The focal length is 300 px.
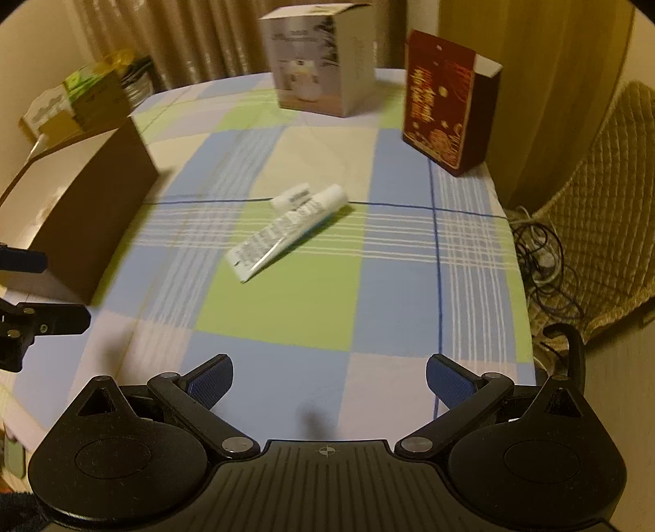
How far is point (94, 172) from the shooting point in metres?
0.27

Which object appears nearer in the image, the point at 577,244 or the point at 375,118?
the point at 375,118

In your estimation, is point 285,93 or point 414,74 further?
point 285,93

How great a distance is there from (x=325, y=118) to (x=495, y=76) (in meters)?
0.28

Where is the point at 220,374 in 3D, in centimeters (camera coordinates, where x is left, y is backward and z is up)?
(3.9, -10.9, -3.5)

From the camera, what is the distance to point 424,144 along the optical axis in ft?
1.15

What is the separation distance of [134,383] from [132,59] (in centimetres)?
173.3

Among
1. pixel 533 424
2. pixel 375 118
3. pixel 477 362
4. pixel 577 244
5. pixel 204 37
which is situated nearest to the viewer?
pixel 533 424

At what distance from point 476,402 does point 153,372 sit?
0.872 feet

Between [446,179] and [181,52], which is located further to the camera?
[181,52]

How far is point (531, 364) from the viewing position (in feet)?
0.69

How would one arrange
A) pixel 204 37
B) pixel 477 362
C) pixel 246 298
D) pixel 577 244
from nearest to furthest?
1. pixel 477 362
2. pixel 246 298
3. pixel 577 244
4. pixel 204 37

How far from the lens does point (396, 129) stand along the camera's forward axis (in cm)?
39.9

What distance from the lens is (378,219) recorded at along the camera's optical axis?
30.9 centimetres

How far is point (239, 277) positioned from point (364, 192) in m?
0.17

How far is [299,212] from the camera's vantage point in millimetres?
303

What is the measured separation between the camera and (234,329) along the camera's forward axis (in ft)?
0.85

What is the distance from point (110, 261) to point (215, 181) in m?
0.17

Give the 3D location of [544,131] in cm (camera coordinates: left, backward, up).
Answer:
(-57.0, -56.7, 38.8)

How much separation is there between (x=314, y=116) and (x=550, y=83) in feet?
1.94

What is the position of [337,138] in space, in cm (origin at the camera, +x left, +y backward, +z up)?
(-2.0, -39.8, 20.1)

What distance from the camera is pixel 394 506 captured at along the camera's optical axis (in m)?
0.04

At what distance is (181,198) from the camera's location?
1.217 ft
